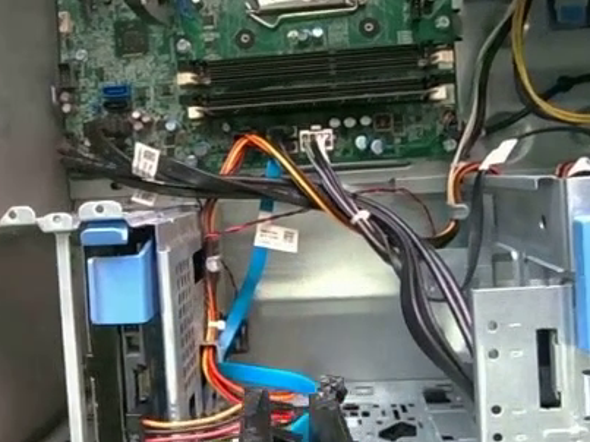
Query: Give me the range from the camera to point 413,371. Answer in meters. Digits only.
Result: 0.380
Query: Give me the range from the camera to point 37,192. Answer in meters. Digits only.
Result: 0.327
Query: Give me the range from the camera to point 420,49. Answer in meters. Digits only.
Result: 0.336
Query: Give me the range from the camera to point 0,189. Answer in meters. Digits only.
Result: 0.289
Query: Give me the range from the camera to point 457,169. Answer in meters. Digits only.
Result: 0.336
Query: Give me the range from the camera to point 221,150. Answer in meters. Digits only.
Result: 0.355
